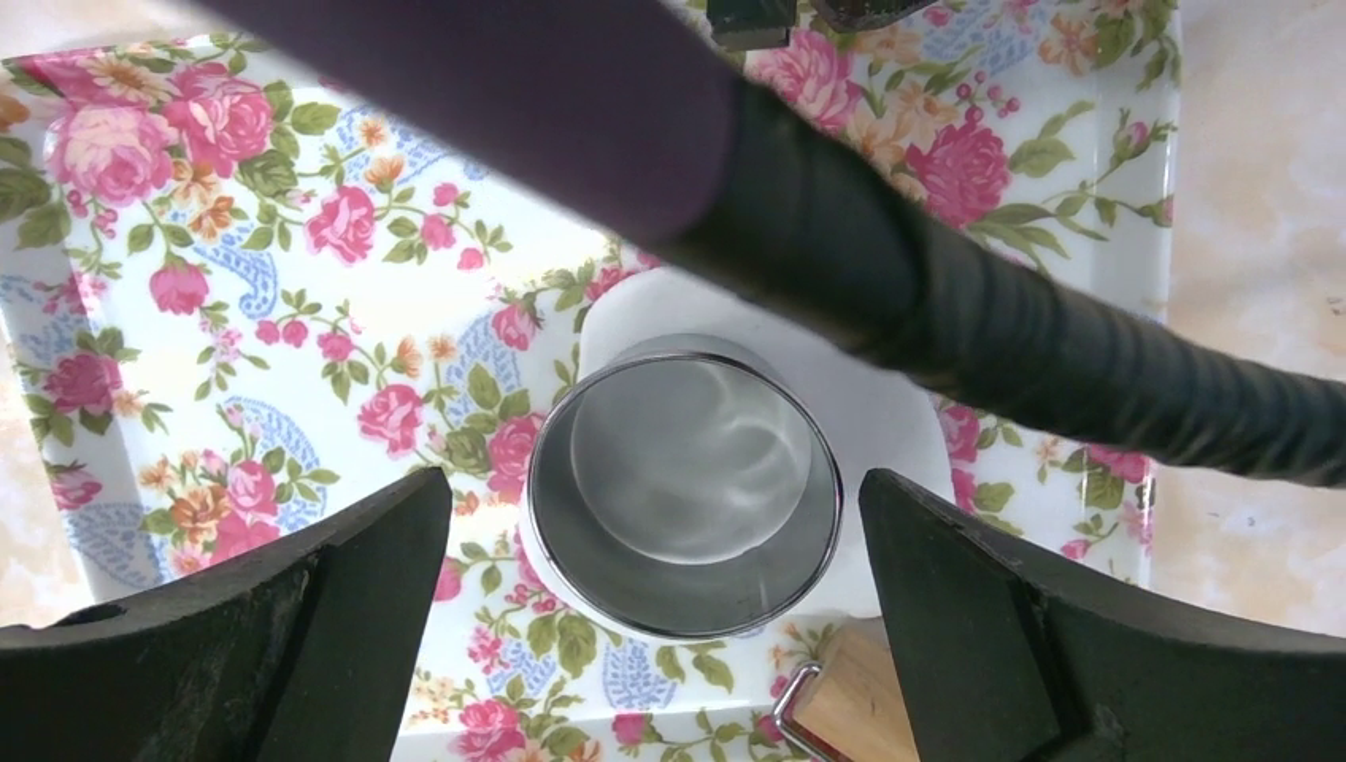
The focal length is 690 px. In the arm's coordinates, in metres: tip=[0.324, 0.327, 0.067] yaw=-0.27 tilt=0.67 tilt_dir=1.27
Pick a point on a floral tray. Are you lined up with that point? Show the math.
Floral tray: pixel (296, 297)
Spot straight below the gripper: (654, 431)
Offset right in the picture ≈ -0.097 m
Offset up in the picture ≈ 0.036 m
Picture right, in the arm's axes = (cos(yaw), sin(yaw)) = (cos(-0.27), sin(-0.27)) = (0.964, -0.267)
Picture up, in the arm's axes = (-sin(yaw), cos(yaw)) = (0.267, 0.964)
Move = offset right * picture right + offset up * picture up = -0.097 * (0.964, -0.267) + 0.036 * (0.267, 0.964) = (-0.084, 0.061) m
Target = tip + move = (0.324, 0.327) + (-0.084, 0.061) = (0.240, 0.388) m
Length of the move = sqrt((-0.084)^2 + 0.061^2) = 0.104 m
Lined up (within 0.02 m)? 0.104 >= 0.02, so no
